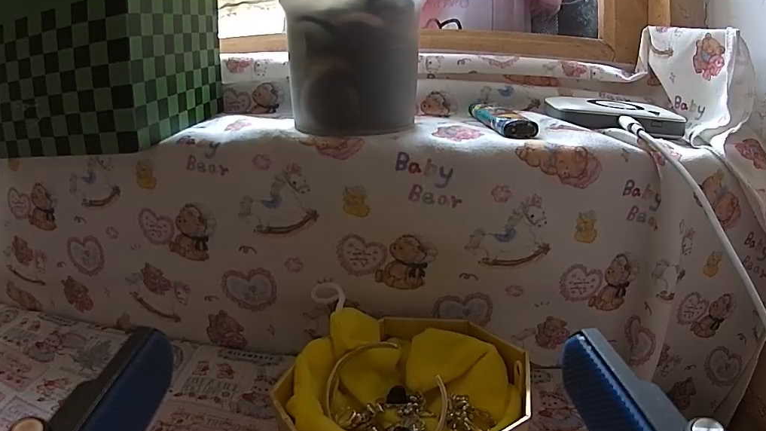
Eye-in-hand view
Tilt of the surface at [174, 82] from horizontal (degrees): 90°
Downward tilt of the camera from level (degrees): 18°
